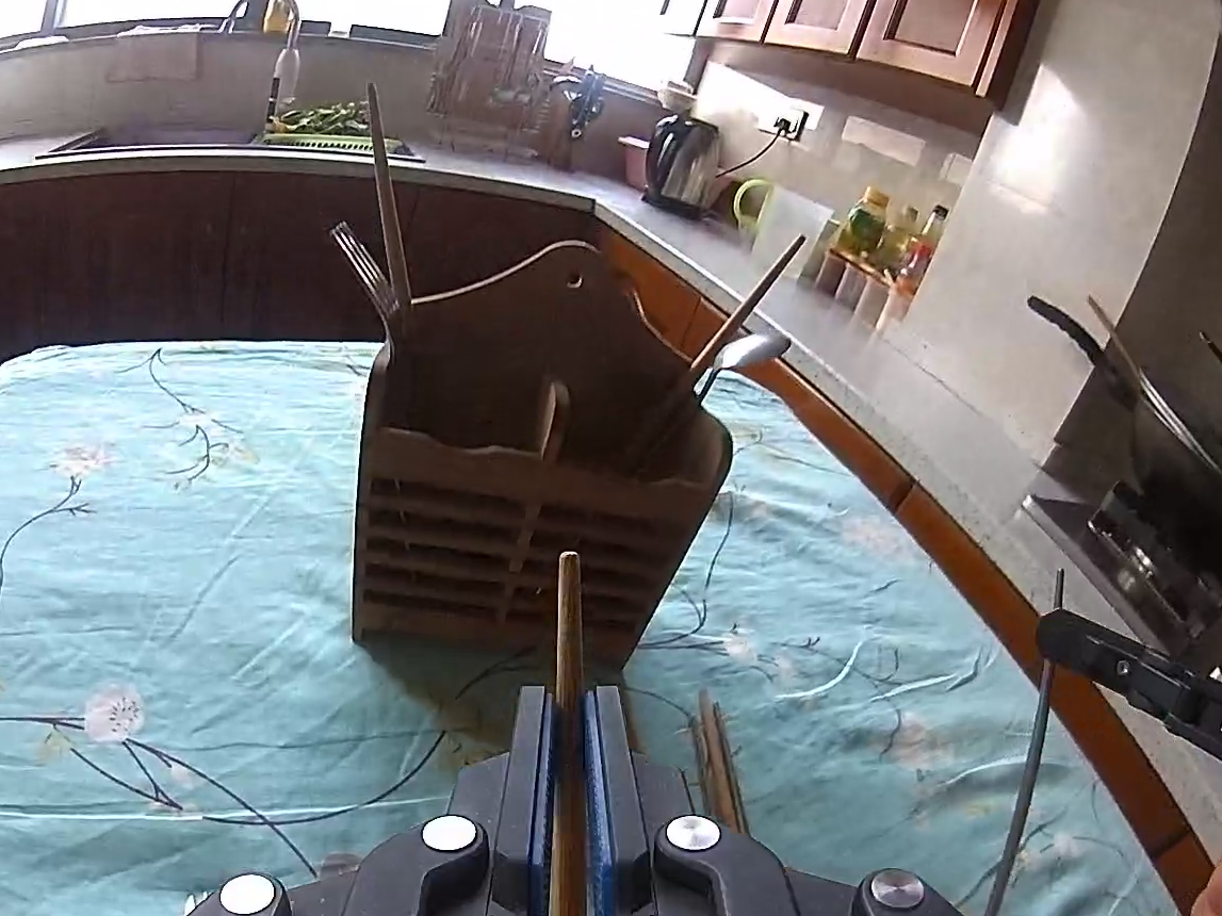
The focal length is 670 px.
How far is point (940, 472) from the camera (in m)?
0.61
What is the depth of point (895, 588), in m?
0.50
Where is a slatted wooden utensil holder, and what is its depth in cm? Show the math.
Location: (540, 512)
Edge pixels: (363, 431), (728, 464)
Apparent size = sqrt((728 - 363)^2 + (464 - 431)^2) = 366 px
True size ≈ 15.5 cm
Distance from the camera = focal length * true size / apparent size = 670 * 15.5 / 366 = 28.4 cm
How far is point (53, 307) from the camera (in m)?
0.95
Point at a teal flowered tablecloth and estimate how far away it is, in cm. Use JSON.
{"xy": [135, 555], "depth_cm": 31.3}
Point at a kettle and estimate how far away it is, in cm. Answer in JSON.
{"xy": [684, 161], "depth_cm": 137.3}
